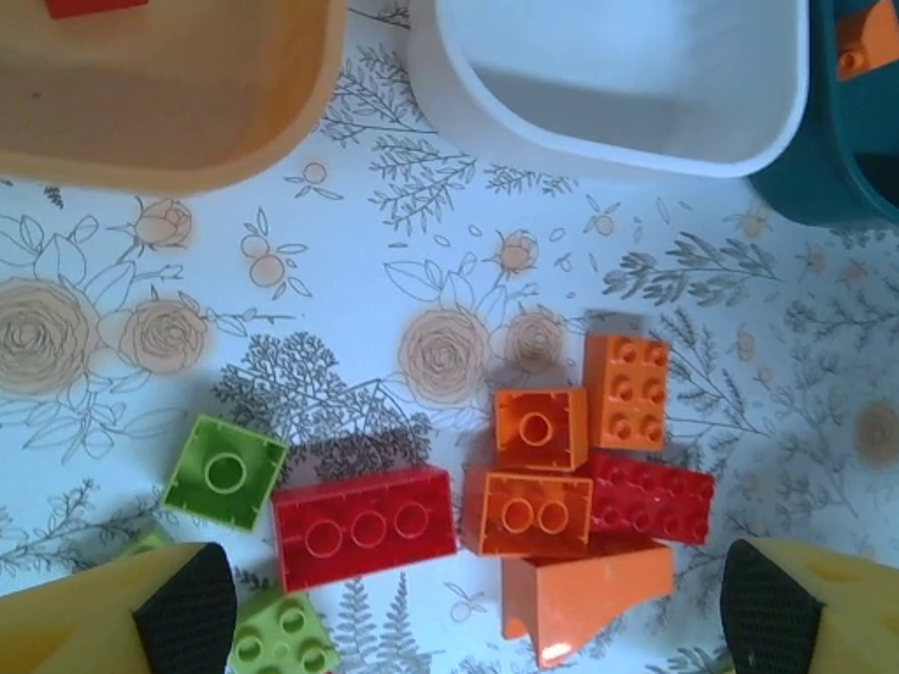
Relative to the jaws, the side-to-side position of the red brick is 0.04 m to the left.
